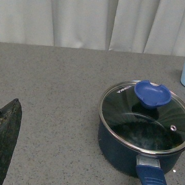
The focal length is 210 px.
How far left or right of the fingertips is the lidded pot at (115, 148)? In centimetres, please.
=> right by 4 centimetres
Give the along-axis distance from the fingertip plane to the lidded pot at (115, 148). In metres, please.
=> 0.14 metres
